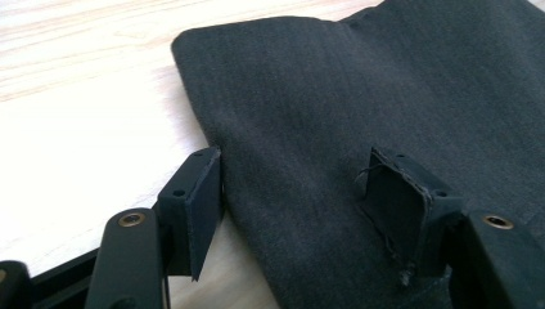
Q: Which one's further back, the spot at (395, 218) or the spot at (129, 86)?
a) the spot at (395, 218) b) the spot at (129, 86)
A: b
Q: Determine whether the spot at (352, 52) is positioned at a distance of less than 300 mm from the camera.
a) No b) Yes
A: b
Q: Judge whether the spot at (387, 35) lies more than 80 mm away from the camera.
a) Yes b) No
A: a
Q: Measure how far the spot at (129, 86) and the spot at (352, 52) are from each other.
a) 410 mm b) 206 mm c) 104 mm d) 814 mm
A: c
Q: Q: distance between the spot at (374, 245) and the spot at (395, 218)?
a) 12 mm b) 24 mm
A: a
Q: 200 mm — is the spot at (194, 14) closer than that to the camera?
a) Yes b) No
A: a
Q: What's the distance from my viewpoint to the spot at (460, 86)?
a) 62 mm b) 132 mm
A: b
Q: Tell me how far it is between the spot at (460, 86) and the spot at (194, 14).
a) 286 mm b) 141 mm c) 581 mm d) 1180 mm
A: b
